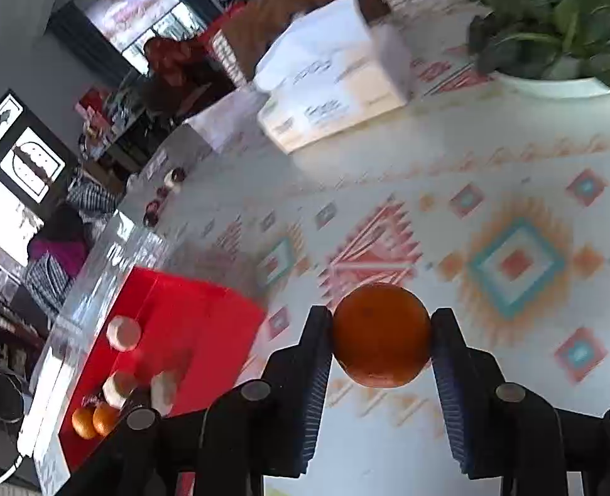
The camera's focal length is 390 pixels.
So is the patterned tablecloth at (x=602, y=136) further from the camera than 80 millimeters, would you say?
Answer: Yes
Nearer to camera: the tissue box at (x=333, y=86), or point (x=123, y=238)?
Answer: The tissue box at (x=333, y=86)
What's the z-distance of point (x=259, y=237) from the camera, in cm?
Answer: Around 33.6 centimeters
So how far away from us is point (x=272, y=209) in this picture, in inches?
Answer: Around 13.8 inches
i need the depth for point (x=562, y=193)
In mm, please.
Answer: Around 164 millimeters
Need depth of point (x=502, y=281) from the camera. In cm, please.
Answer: Around 16.4 centimeters
